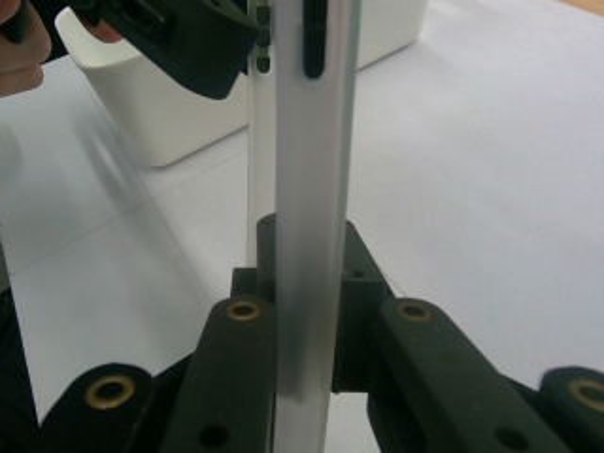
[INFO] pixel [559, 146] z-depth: 0.286 m.
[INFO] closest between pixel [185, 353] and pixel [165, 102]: Pixel [185, 353].
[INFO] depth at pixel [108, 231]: 0.274 m.
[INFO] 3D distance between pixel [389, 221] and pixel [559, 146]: 0.128 m.
